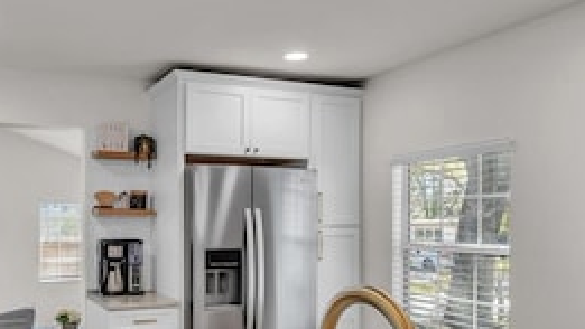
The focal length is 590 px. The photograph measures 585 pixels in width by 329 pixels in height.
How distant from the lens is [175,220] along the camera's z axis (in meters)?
3.60

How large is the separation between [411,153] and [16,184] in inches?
220

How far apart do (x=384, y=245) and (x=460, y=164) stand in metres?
0.74

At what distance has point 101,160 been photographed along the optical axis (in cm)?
390

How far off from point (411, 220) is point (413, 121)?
63 cm

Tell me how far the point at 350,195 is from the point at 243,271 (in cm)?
103

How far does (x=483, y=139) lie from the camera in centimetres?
344

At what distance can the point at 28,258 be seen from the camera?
7.23 m

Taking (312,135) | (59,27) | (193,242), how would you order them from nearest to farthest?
1. (59,27)
2. (193,242)
3. (312,135)

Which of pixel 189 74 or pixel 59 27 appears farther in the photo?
pixel 189 74

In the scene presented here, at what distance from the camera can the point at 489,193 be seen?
11.3ft

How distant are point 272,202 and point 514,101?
56.2 inches

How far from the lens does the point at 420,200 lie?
12.8 feet

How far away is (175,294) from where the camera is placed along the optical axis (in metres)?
3.56

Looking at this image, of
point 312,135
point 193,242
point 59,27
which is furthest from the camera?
point 312,135

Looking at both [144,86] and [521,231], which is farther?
[144,86]

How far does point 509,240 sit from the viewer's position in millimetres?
3256

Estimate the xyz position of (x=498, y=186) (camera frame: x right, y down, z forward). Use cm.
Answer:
(107, 14, 341)

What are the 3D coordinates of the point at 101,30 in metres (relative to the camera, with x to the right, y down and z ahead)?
(-1.00, -0.69, 3.02)

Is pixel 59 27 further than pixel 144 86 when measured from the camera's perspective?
No

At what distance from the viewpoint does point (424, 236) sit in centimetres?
384

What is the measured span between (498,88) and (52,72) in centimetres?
268

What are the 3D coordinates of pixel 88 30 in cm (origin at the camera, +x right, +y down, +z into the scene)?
(-107, -69, 301)
